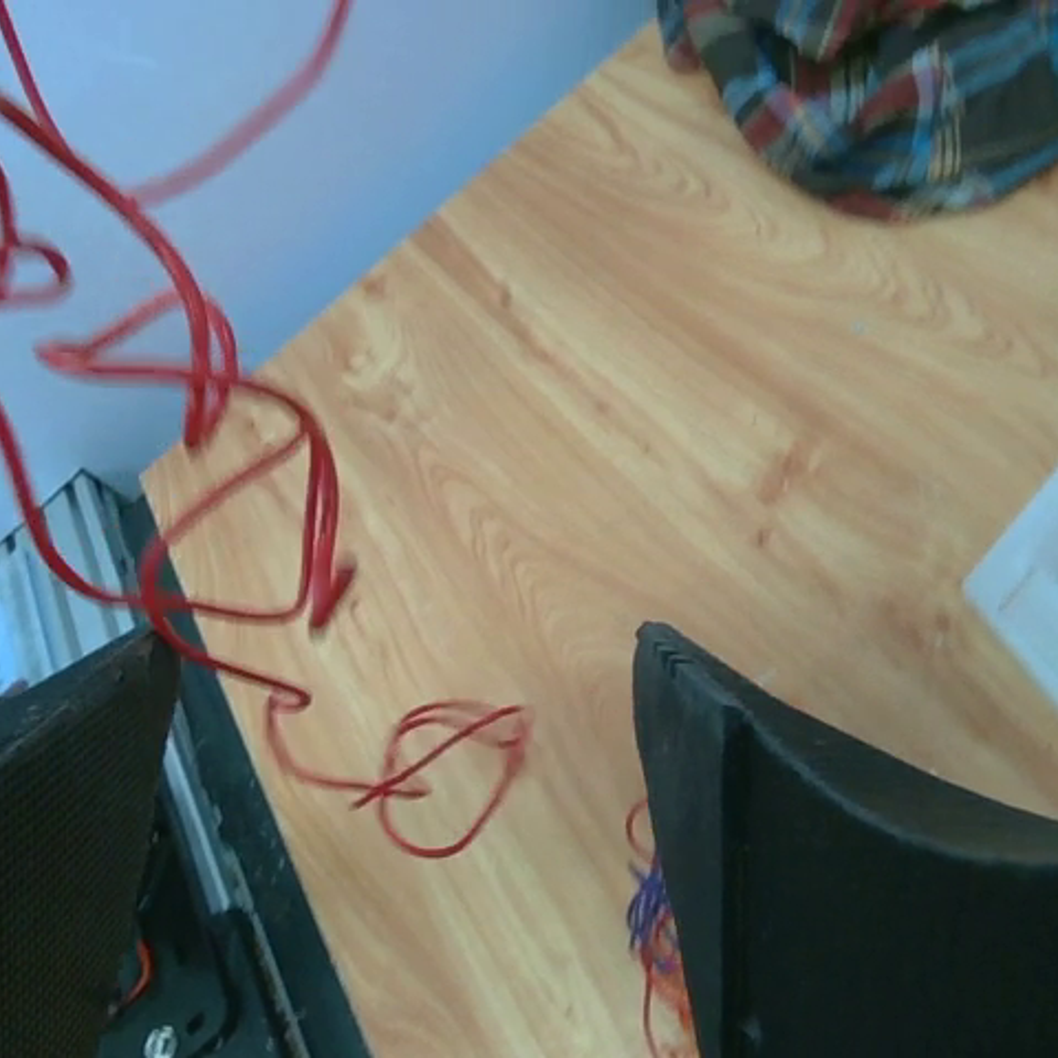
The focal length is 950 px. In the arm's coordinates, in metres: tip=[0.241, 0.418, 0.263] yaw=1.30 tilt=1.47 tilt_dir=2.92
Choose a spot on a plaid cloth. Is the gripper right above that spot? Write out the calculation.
Plaid cloth: at (911, 104)
Where the gripper would land: (757, 932)
Offset right in the picture ≈ 0.139 m
Offset up in the picture ≈ 0.335 m
Picture right, in the arm's axes = (cos(yaw), sin(yaw)) = (cos(1.30), sin(1.30)) = (0.267, 0.964)
Picture up, in the arm's axes = (-sin(yaw), cos(yaw)) = (-0.964, 0.267)
Move = offset right · picture right + offset up · picture up = 0.139 · (0.267, 0.964) + 0.335 · (-0.964, 0.267) = (-0.286, 0.223) m
Goal = tip + move = (0.241, 0.418) + (-0.286, 0.223) = (-0.045, 0.641) m
Distance to move = √((-0.286)² + 0.223²) = 0.363 m
Lined up (within 0.02 m)? 0.363 ≥ 0.02, so no
